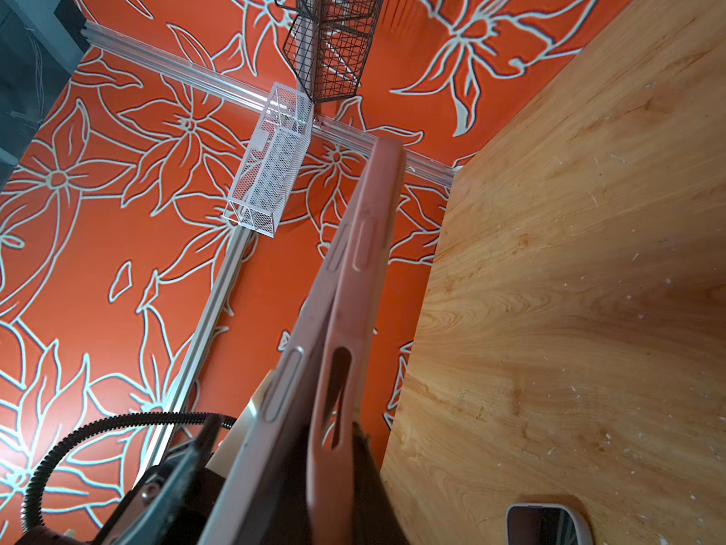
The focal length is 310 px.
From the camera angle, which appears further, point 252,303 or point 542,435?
point 252,303

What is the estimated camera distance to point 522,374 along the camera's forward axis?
340 mm

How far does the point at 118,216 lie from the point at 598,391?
0.82 m

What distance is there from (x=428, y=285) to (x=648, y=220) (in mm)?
426

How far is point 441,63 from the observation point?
53.0 centimetres

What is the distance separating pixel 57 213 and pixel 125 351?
319mm

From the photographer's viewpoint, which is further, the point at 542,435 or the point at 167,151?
the point at 167,151

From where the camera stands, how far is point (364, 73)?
23.12 inches

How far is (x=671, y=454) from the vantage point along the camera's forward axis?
0.677 feet

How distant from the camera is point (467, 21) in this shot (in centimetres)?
46.1

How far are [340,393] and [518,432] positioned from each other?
1.041 ft

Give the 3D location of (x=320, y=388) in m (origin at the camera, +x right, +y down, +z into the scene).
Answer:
(-0.010, 0.025, 0.069)

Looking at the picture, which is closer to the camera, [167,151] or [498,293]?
[498,293]

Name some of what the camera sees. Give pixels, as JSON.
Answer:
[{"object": "silver-edged phone", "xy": [283, 425]}, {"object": "case", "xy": [359, 307]}]

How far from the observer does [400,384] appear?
2.270 feet

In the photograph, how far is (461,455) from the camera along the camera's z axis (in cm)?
39.1

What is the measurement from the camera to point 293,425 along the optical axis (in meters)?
0.07

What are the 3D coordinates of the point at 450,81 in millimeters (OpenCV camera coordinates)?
(153, -321, 558)
